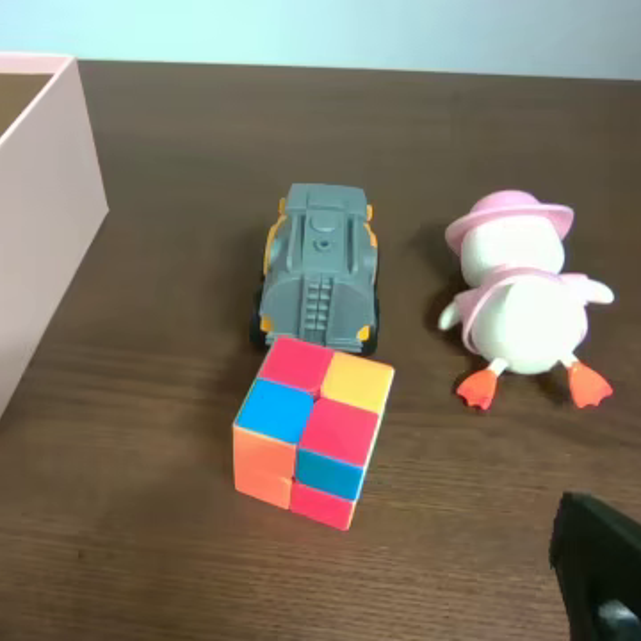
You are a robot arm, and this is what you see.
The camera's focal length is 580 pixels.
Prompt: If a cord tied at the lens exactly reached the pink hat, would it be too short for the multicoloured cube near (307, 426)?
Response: no

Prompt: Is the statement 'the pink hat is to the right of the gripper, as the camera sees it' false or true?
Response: true

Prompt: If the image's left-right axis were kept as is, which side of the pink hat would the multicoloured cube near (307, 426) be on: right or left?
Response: left

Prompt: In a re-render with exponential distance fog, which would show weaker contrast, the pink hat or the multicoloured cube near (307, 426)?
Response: the pink hat

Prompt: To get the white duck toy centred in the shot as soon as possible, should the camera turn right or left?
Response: right

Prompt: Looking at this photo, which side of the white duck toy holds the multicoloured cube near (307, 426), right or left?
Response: left

